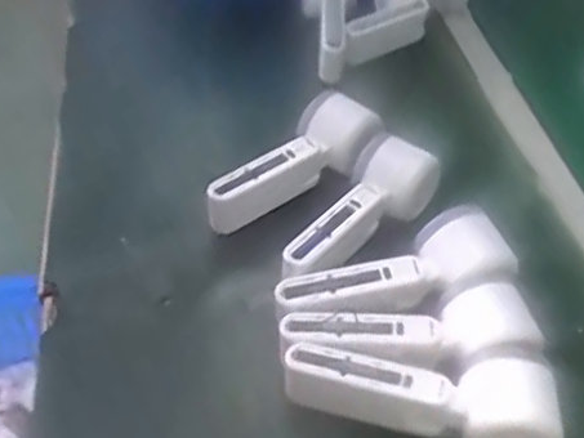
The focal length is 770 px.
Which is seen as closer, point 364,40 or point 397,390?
point 397,390

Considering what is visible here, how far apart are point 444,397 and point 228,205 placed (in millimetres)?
213

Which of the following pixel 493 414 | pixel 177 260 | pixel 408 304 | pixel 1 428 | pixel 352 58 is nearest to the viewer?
pixel 493 414

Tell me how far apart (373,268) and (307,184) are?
11.9cm

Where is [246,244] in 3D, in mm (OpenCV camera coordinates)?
(-34, 19, 578)

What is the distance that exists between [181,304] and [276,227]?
10.2 centimetres

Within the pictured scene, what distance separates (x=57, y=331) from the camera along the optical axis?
495 mm

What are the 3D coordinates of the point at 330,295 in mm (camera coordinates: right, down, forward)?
(25, 49, 495)

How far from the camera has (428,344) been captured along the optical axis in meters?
0.478

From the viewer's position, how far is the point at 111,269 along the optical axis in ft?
1.724

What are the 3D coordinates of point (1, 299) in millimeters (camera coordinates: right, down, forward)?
(-322, 90, 868)

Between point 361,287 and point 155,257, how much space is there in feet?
0.509

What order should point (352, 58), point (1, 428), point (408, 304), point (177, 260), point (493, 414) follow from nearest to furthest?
point (493, 414)
point (408, 304)
point (177, 260)
point (352, 58)
point (1, 428)

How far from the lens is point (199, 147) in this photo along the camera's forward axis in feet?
2.890

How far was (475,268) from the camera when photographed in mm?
507

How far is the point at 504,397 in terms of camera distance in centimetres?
43.3

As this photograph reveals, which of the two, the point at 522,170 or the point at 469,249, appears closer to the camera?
the point at 469,249

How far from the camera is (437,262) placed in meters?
0.511

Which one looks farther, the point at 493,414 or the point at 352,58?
the point at 352,58

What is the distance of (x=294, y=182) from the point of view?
588 mm

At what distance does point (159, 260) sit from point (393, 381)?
0.644 feet

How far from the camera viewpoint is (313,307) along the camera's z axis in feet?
1.606

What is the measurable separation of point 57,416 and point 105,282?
3.71 inches
